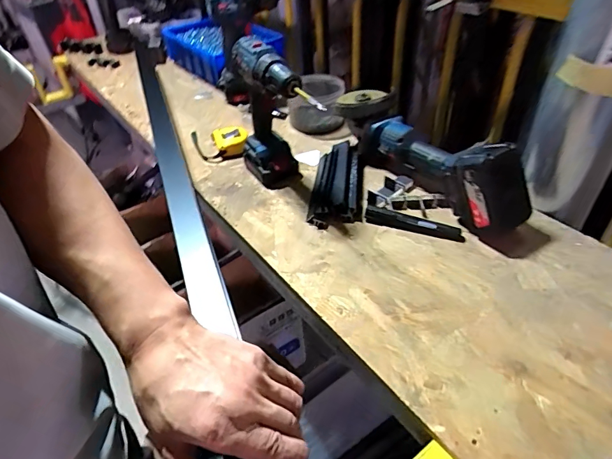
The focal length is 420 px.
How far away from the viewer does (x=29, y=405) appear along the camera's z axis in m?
0.244

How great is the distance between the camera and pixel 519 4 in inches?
28.03

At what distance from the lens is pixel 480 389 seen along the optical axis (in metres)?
0.435

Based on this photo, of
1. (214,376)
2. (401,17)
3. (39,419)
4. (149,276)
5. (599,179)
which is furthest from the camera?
(401,17)

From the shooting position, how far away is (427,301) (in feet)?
1.716

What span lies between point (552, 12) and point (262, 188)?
535 millimetres

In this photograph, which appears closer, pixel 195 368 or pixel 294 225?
pixel 195 368

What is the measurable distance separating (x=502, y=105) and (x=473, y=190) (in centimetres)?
54.6

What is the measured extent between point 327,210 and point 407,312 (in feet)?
0.658

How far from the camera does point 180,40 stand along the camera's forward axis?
3.838 feet

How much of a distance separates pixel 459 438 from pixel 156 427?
276mm

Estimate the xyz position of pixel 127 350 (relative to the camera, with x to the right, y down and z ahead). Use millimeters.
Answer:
(-134, 91, 318)

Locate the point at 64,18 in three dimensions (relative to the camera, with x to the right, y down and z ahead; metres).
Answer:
(-1.251, -1.093, 2.203)

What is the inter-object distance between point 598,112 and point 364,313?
1.251 feet

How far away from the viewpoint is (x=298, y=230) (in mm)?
639

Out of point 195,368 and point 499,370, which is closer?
point 195,368

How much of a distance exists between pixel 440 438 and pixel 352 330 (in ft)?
0.466

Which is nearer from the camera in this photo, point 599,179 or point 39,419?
point 39,419

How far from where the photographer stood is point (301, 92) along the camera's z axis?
1.838 ft

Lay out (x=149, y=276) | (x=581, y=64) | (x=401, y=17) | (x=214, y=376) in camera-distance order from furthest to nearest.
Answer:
(x=401, y=17) > (x=581, y=64) > (x=149, y=276) > (x=214, y=376)

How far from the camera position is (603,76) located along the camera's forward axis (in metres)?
0.493

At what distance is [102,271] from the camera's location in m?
0.325

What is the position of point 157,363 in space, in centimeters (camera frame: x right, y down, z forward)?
(-10.9, 9.8, 31.2)
